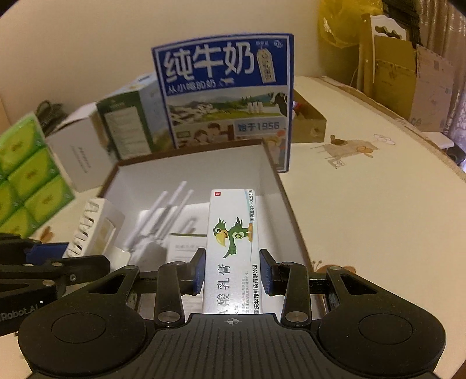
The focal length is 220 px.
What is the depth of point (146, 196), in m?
0.374
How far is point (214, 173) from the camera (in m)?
0.356
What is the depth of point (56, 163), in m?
0.393
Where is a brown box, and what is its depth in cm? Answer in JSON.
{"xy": [309, 124], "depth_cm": 49.5}
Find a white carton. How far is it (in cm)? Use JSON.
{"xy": [232, 290], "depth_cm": 12.0}
